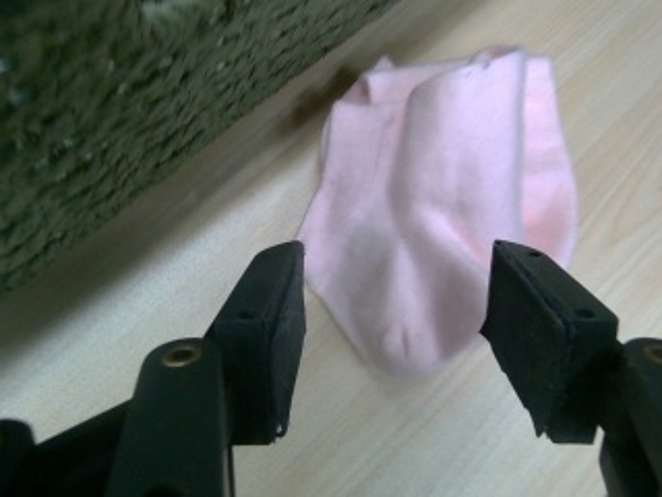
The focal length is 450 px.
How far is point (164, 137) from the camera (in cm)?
13.6
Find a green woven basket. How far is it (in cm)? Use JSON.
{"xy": [77, 90], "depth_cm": 9.2}
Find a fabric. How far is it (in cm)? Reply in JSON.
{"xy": [449, 170], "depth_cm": 14.8}
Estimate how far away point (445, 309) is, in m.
0.15
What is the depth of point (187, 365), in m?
0.07
